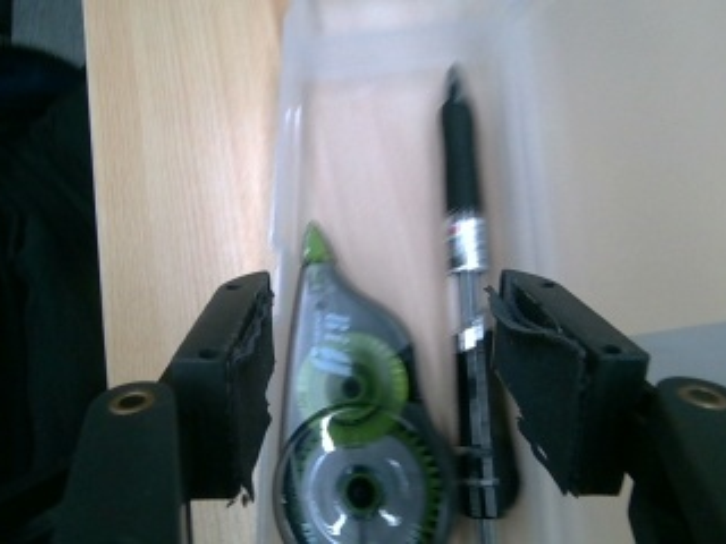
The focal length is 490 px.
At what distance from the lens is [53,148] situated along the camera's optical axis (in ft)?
0.910

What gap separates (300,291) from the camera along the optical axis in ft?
0.486

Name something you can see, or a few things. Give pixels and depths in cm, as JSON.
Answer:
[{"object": "case", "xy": [407, 69], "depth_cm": 17.9}, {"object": "pen", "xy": [470, 295], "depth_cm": 14.6}, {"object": "dispenser", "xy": [355, 418], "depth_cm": 12.9}]

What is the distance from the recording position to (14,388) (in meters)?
0.187

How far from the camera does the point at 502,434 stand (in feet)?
0.441

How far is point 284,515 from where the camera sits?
0.417 feet

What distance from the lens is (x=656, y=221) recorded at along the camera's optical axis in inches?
6.03

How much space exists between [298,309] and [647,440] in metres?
0.098

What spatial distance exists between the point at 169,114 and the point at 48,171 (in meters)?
0.130

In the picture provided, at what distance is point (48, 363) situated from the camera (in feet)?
0.634

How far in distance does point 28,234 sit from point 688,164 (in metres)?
0.267

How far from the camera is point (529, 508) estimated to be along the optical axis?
0.135 meters

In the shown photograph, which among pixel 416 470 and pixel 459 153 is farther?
pixel 459 153

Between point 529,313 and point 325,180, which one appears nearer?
point 529,313

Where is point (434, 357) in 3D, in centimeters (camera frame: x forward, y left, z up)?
(15.0, -2.1, -2.6)

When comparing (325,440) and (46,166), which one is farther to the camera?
(46,166)

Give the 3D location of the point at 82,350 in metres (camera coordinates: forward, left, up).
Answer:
(0.197, 0.115, -0.032)

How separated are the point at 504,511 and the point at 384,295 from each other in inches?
2.68
